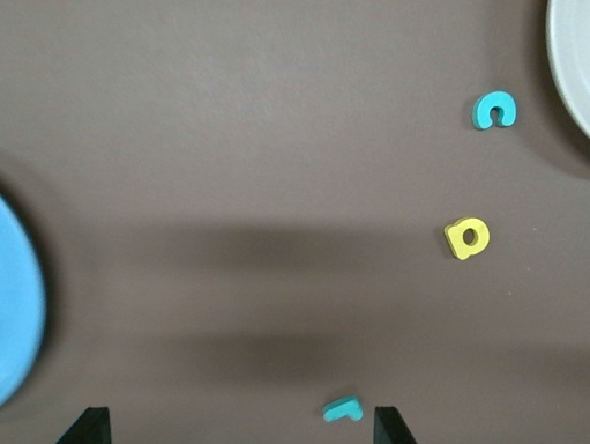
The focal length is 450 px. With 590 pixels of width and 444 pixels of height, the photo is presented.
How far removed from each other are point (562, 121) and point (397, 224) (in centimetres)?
12.3

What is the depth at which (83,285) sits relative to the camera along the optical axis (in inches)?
11.30

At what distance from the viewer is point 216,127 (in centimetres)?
28.1

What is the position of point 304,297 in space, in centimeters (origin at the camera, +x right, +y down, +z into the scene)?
(0.6, 5.1, 30.0)

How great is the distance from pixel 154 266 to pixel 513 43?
26.7 cm

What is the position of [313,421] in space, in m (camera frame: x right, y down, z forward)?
(0.013, 0.143, 0.313)

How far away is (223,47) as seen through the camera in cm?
27.5

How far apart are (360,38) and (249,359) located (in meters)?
0.219

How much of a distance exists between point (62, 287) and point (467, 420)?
298mm

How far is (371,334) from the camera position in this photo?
1.009 ft

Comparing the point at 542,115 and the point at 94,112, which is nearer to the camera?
the point at 94,112

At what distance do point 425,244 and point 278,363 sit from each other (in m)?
0.128

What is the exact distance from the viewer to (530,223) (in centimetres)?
30.6

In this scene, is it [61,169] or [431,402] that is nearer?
[61,169]

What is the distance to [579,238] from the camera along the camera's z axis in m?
0.310

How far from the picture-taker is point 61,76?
0.270m

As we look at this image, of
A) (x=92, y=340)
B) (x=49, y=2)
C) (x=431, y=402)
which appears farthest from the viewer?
(x=431, y=402)

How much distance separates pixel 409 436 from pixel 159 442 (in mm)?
242

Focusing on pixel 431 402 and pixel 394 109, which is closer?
pixel 394 109

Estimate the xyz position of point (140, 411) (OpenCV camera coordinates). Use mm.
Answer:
(-109, 133, 302)

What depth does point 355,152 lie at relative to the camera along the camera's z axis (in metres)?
0.290

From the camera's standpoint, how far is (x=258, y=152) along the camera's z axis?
0.285 metres

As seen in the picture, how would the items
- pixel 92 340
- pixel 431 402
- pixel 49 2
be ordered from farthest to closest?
pixel 431 402 → pixel 92 340 → pixel 49 2
